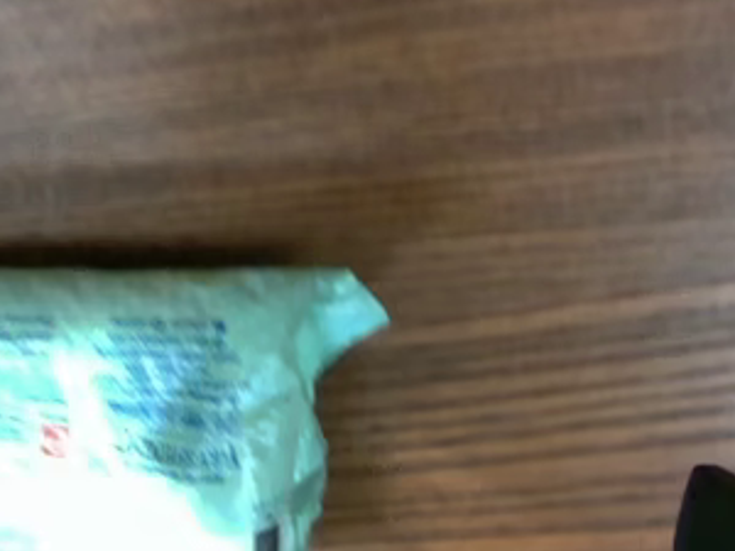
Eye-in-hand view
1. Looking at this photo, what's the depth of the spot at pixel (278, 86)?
The z-distance from the camera to the spot at pixel (278, 86) is 120 millimeters.
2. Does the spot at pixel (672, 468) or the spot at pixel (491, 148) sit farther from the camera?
Comparing the spot at pixel (672, 468) with the spot at pixel (491, 148), the object at greater depth is the spot at pixel (672, 468).
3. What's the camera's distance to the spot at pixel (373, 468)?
The camera is separated from the spot at pixel (373, 468) by 151 millimeters.
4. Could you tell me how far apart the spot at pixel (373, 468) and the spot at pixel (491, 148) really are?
The spot at pixel (373, 468) and the spot at pixel (491, 148) are 65 millimeters apart.
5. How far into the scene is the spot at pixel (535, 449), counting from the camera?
The spot at pixel (535, 449) appears at a camera distance of 147 millimeters.
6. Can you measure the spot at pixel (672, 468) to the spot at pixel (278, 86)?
From the spot at pixel (672, 468) to the spot at pixel (278, 86) it is 97 millimeters.
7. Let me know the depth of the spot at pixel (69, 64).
The range from the camera to the spot at pixel (69, 64) is 119 millimeters.
